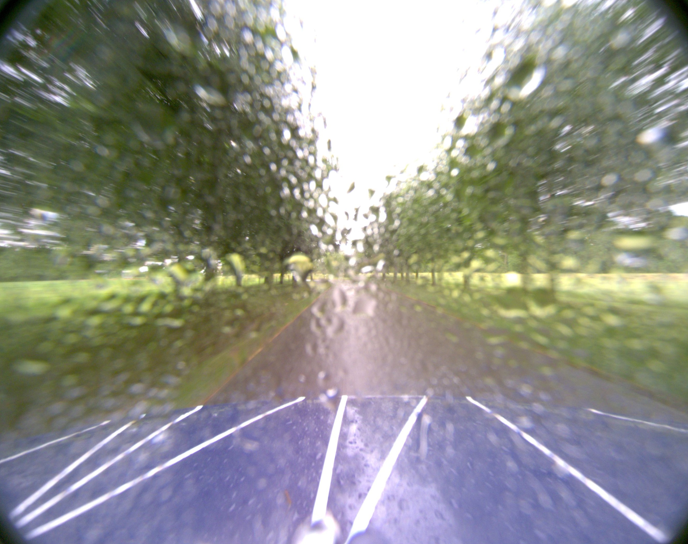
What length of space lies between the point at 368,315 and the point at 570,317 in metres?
8.39

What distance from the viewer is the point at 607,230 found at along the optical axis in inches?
535

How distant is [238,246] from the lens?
27582 millimetres

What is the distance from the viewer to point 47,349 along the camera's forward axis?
6.19 m

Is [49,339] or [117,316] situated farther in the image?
[117,316]

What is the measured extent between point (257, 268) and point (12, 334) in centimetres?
2945

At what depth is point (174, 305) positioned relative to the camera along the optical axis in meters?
14.2

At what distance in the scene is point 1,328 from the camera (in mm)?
8002

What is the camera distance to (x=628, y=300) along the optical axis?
15094mm

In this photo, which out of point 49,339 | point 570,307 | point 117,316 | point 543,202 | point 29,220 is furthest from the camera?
point 543,202

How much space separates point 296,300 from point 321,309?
8.55 meters

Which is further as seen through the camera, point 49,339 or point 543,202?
point 543,202

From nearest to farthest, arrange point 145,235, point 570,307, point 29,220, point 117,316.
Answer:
1. point 29,220
2. point 117,316
3. point 570,307
4. point 145,235

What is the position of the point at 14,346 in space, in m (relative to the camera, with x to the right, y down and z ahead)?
(-9.07, 2.04, 6.67)

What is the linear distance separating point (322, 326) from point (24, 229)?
1147 cm

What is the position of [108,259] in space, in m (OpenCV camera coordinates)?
(-13.28, -0.71, 13.69)

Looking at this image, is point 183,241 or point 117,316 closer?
point 117,316

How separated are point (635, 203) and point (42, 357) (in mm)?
20376

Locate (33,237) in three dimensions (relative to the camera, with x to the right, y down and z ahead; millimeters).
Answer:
(-11618, -1278, 9115)

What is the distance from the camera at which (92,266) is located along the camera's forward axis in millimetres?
12212

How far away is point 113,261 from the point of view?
13.2 meters

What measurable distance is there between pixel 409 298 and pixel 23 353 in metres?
15.5

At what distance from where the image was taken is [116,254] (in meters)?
13.4
